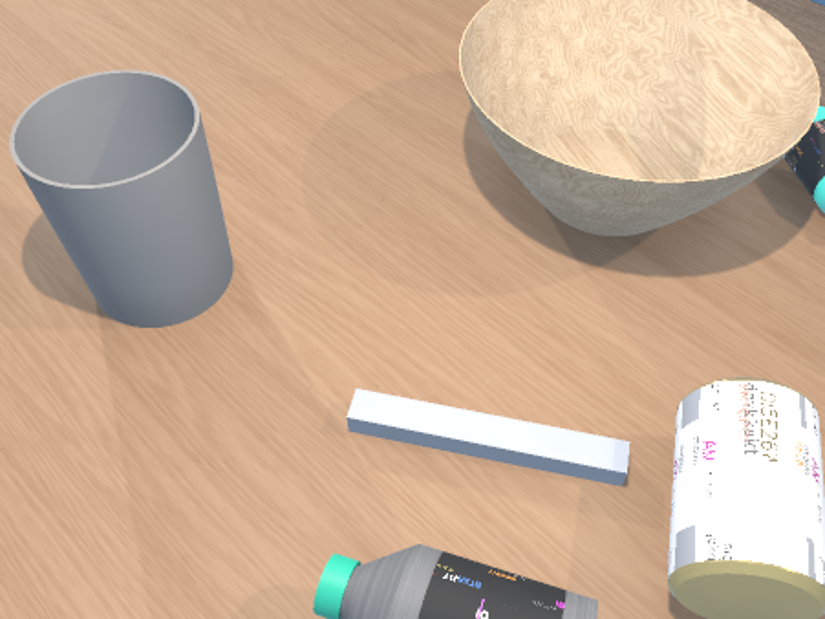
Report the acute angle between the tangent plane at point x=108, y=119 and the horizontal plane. 88°
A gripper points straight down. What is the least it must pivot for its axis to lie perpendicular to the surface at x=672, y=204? 64°
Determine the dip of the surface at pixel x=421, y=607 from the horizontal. 10°
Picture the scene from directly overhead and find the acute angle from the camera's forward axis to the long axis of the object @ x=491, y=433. 76°
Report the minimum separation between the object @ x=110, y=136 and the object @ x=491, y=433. 12.7 centimeters
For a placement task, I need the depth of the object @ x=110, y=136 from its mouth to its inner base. 12.5 centimeters
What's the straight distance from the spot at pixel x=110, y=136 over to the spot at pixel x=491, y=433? 30.9 centimeters
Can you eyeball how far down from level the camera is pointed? 51°
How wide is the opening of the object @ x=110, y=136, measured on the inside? 10.0 centimeters
